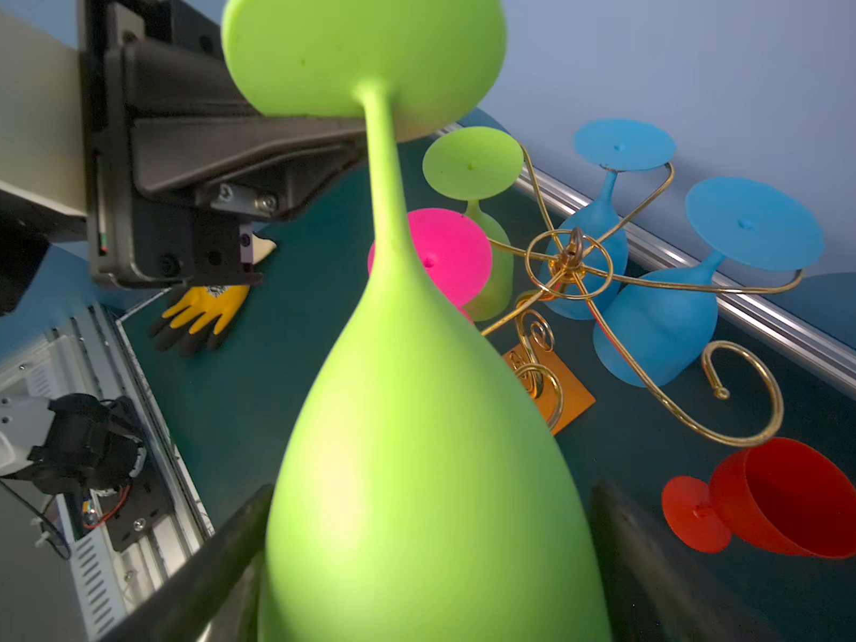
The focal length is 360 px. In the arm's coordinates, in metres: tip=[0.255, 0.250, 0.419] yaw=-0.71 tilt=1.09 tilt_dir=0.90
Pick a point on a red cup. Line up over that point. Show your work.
Red cup: at (780, 498)
Where the gripper would land: (429, 506)
Offset right in the picture ≈ 0.322 m
Offset up in the picture ≈ 0.049 m
Picture right, in the arm's axes = (cos(yaw), sin(yaw)) = (cos(-0.71), sin(-0.71)) = (0.758, -0.652)
Picture up, in the arm's axes = (-sin(yaw), cos(yaw)) = (0.652, 0.758)
Move = offset right * picture right + offset up * picture up = 0.322 * (0.758, -0.652) + 0.049 * (0.652, 0.758) = (0.276, -0.173) m
Target = tip + move = (0.255, 0.250) + (0.276, -0.173) = (0.531, 0.077) m
Length of the move = sqrt(0.276^2 + (-0.173)^2) = 0.326 m
Lined up to begin with (within 0.02 m)? 0.326 >= 0.02, so no
